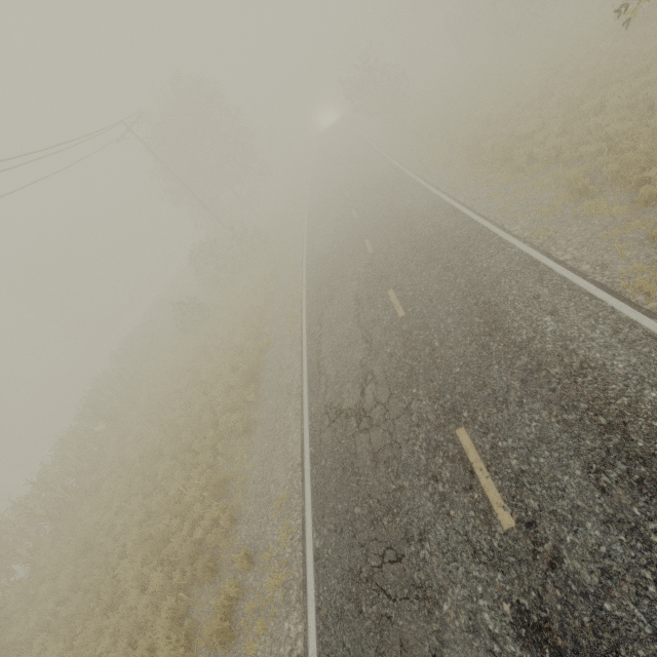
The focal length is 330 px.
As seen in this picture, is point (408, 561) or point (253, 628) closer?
point (408, 561)

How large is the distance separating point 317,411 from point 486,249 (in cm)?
669

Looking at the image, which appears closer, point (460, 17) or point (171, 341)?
point (171, 341)

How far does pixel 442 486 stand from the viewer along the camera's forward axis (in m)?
5.65

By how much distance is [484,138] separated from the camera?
49.6 feet

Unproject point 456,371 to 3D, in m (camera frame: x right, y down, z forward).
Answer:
(2.77, 0.92, 7.13)

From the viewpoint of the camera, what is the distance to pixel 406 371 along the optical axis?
315 inches

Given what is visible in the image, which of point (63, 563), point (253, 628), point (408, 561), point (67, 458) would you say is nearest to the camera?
point (408, 561)

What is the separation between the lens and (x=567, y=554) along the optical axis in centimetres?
418

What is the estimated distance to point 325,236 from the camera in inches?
746

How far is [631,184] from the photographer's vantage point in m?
8.09

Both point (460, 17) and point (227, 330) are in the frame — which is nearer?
point (227, 330)

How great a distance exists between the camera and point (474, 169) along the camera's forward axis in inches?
550

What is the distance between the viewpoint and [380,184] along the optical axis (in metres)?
19.7

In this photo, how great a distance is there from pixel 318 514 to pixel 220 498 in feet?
12.7

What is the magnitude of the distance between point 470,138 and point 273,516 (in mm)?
17941

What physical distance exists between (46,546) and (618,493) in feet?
59.8

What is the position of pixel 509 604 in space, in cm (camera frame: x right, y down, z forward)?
(231, 351, 418)

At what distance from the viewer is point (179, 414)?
47.2ft

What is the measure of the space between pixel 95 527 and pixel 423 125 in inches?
1131

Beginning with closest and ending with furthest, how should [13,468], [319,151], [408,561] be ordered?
[408,561]
[13,468]
[319,151]

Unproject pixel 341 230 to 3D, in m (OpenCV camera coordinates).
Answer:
(0.70, -5.37, 18.00)
